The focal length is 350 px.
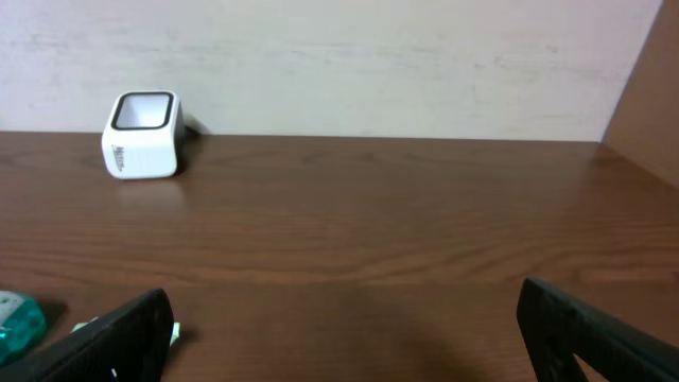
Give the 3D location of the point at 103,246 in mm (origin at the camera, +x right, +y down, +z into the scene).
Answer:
(-239, 59, 350)

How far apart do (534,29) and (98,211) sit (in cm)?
66.7

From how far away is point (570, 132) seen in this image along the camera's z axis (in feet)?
2.069

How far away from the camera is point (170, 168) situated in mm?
467

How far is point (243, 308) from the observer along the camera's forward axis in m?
0.292

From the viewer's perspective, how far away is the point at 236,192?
0.447m

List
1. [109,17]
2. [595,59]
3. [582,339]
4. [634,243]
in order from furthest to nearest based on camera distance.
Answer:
[595,59]
[109,17]
[634,243]
[582,339]

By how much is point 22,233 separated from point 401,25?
1.804ft

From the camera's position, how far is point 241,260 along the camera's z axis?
0.341 m

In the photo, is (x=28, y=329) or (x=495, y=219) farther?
(x=495, y=219)

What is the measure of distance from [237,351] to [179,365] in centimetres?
4.0

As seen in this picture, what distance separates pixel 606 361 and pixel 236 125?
0.596 metres

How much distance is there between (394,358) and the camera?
258mm

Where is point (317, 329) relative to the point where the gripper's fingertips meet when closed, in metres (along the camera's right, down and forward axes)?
(-0.015, 0.078, 0.182)

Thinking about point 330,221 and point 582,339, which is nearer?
point 582,339

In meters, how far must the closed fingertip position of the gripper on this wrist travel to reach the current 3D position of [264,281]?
0.239

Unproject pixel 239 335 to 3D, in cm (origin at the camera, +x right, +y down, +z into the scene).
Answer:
(-7.6, 11.5, 26.9)

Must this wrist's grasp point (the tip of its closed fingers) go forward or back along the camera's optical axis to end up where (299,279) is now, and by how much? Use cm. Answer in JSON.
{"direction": "forward", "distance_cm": 22.7}

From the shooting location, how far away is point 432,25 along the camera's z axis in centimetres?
52.8

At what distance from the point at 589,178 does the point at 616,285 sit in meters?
0.245

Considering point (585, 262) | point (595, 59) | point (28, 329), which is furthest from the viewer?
point (595, 59)

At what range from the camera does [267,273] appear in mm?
328

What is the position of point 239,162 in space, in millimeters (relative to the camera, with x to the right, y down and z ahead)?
(-146, -40, 517)

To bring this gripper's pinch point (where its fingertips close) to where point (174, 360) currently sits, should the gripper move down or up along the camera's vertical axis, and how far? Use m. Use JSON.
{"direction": "down", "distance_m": 0.090}

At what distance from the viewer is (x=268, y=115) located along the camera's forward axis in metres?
0.590

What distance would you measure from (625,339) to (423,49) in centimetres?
55.0
